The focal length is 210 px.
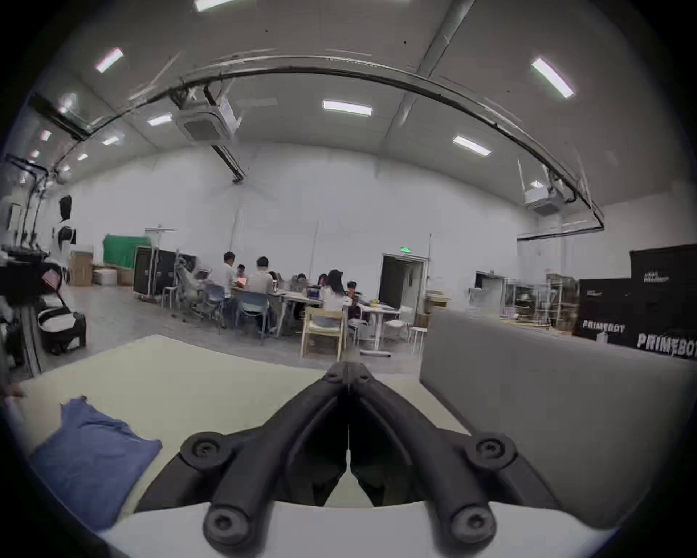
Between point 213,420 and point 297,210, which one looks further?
point 297,210

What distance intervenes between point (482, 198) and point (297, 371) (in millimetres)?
8813

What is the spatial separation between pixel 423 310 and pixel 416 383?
5.489 metres

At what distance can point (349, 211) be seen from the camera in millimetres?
6082

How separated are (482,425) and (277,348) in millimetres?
2820

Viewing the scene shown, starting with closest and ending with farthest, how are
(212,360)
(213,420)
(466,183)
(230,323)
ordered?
(213,420) < (212,360) < (230,323) < (466,183)

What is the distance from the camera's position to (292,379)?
1.080 metres

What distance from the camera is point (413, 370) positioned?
8.718 feet

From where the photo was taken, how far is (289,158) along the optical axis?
583.9cm

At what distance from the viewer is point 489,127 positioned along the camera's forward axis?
3625 mm

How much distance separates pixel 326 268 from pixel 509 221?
7985mm

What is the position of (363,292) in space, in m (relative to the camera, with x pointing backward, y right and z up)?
(-6.142, 0.463, -0.408)

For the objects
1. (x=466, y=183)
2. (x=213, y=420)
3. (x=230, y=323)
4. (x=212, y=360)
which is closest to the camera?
(x=213, y=420)

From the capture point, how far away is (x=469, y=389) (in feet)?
2.443

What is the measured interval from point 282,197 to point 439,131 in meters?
5.027

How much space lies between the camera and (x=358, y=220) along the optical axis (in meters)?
6.116

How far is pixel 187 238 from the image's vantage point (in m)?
5.374

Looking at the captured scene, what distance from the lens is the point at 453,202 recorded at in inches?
258.36

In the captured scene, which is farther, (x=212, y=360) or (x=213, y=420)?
(x=212, y=360)

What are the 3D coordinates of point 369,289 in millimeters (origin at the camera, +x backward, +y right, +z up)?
(-6168, 639, -301)

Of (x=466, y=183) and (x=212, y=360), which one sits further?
(x=466, y=183)

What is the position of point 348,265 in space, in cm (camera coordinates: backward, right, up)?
(-607.6, -0.2, 39.9)

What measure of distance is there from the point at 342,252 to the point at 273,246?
2.063 metres
